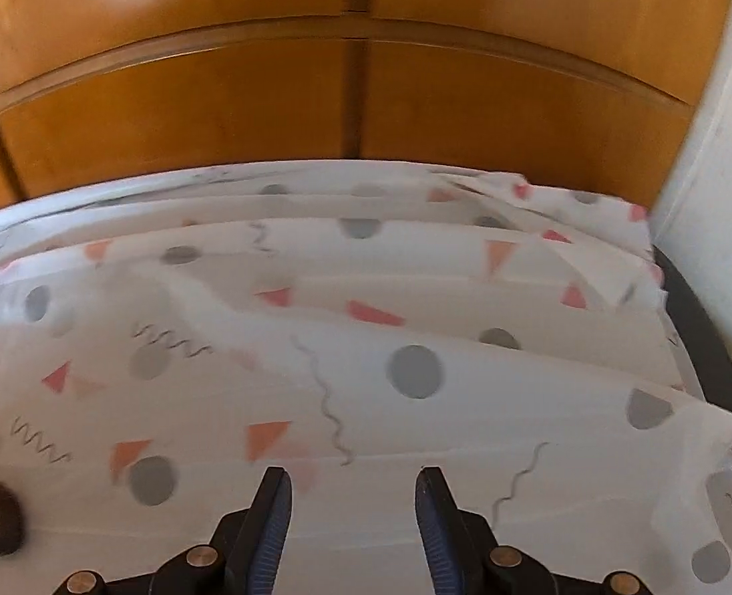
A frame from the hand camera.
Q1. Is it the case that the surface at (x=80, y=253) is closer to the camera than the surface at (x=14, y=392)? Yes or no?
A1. No

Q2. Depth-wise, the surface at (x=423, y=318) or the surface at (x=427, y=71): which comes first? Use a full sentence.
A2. Comparing the surface at (x=423, y=318) and the surface at (x=427, y=71), the smaller distance from the camera belongs to the surface at (x=423, y=318).

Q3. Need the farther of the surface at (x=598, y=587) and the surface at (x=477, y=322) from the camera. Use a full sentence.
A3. In terms of distance to the camera, between the surface at (x=598, y=587) and the surface at (x=477, y=322) the larger belongs to the surface at (x=477, y=322).

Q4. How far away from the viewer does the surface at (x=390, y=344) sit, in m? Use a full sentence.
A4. The surface at (x=390, y=344) lies at roughly 0.221 m from the camera.

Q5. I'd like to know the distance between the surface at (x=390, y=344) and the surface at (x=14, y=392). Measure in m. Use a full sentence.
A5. The vector from the surface at (x=390, y=344) to the surface at (x=14, y=392) has a length of 0.276 m.

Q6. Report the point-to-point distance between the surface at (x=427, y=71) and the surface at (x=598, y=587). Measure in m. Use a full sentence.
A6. The 3D distance between the surface at (x=427, y=71) and the surface at (x=598, y=587) comes to 0.373 m.

